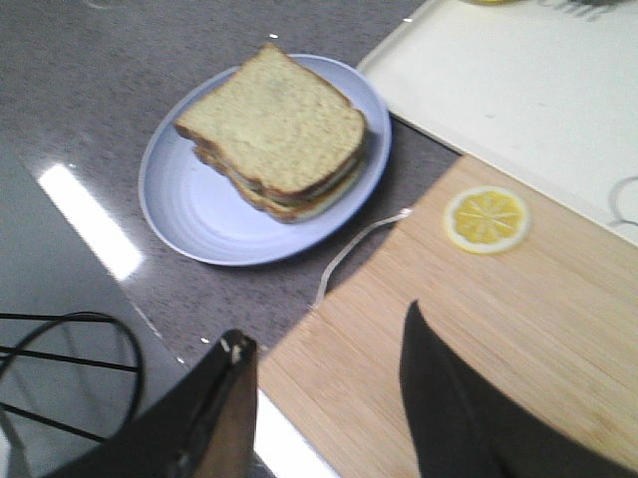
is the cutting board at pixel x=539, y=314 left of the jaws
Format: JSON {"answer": false}
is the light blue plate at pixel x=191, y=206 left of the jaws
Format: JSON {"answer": true}
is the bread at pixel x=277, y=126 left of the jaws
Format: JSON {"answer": true}
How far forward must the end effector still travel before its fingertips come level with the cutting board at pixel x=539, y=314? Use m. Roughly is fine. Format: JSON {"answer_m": 0.18}
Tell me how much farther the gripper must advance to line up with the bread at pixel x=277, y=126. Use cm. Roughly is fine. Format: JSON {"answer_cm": 30}
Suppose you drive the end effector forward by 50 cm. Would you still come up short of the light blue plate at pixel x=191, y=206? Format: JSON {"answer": false}
